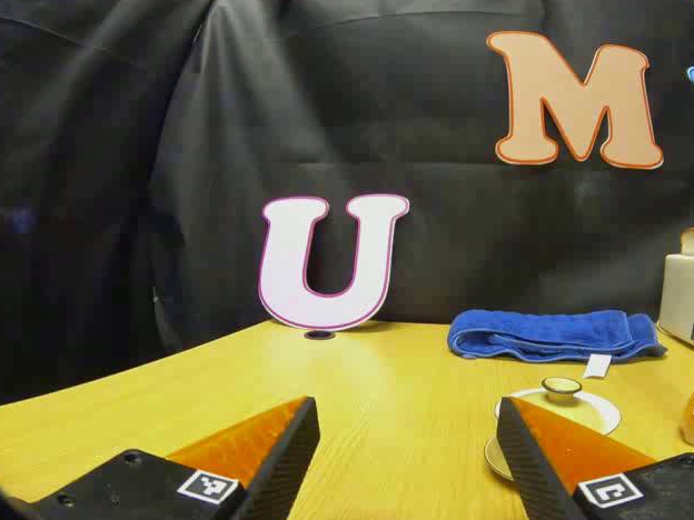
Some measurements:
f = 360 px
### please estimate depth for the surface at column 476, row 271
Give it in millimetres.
Its depth is about 622mm.

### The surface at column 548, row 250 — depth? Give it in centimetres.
Its depth is about 56.6cm.

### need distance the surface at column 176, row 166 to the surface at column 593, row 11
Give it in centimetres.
About 96.6cm.

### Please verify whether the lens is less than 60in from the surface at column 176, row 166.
Yes

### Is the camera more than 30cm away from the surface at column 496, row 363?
Yes

